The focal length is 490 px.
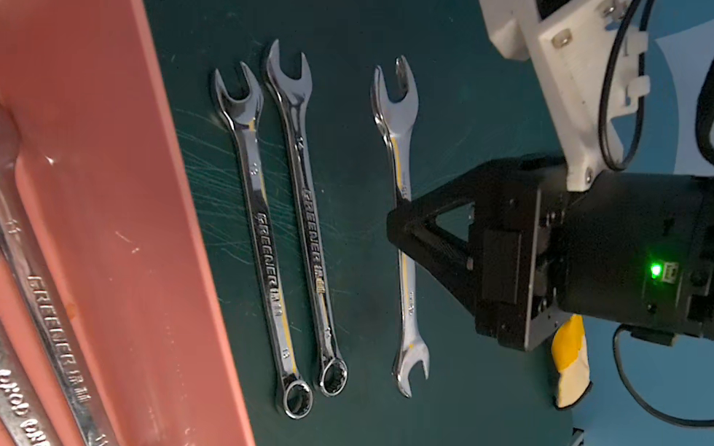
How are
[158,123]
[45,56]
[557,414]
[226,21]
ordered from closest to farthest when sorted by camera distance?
[158,123]
[45,56]
[226,21]
[557,414]

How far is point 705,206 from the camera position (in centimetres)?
16.3

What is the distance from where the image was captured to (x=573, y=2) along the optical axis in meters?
0.183

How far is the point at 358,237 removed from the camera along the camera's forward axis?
30.5 centimetres

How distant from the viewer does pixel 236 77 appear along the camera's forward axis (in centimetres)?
24.9

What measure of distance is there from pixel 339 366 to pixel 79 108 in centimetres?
18.7

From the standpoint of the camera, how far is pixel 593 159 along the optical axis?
189 mm

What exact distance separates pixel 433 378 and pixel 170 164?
0.280m

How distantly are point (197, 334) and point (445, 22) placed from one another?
0.294 meters

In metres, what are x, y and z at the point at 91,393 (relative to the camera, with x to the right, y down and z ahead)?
(-0.102, 0.063, 0.190)

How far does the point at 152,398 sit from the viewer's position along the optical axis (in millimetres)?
180

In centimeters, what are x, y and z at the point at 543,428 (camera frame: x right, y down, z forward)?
(22.1, 22.9, 53.3)

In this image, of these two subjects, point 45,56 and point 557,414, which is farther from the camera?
point 557,414

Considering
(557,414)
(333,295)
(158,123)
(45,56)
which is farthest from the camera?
(557,414)

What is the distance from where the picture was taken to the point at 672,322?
0.166m

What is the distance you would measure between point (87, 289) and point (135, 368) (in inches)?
1.28

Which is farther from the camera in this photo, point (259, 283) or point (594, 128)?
point (259, 283)

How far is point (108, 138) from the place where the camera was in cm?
15.4

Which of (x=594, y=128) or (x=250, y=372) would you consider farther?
(x=250, y=372)

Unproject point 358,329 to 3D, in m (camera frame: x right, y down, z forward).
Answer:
(0.001, 0.065, 0.305)

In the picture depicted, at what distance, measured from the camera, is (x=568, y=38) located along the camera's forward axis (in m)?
0.189

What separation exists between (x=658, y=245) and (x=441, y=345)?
223 mm

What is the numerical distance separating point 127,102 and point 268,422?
17.1 centimetres
